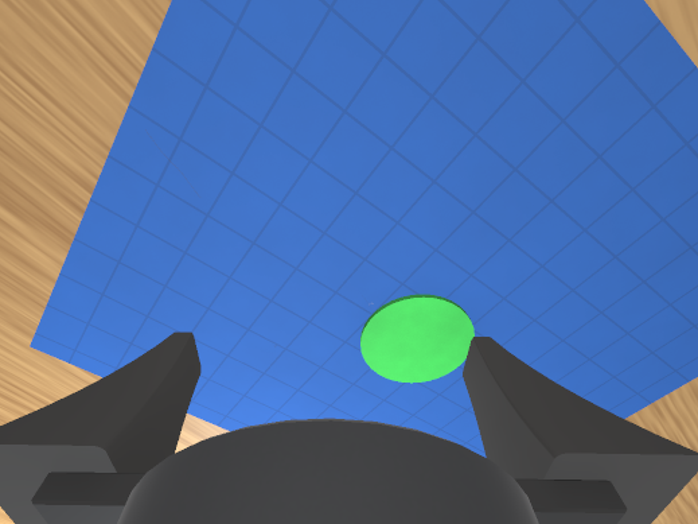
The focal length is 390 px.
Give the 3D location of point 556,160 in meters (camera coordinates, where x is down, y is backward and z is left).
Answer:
(-0.060, -0.237, -0.123)

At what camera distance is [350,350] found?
0.310 meters

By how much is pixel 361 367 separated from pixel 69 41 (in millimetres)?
282

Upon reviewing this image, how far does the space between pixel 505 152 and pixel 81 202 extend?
26.5cm

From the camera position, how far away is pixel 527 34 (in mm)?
203

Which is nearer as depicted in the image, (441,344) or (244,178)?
(244,178)

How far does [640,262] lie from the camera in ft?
0.900

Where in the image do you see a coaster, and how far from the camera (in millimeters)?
(416, 338), 300 millimeters

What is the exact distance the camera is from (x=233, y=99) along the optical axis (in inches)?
8.40

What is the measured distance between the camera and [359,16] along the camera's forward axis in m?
0.196

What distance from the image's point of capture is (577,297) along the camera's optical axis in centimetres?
28.8

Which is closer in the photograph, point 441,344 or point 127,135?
point 127,135

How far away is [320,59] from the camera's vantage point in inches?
8.08

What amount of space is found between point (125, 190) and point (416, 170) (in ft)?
0.593

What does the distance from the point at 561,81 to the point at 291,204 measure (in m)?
0.165

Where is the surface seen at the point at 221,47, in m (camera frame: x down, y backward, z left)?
(-0.111, -0.201, 0.067)

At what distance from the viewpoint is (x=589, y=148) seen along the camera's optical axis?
9.20 inches
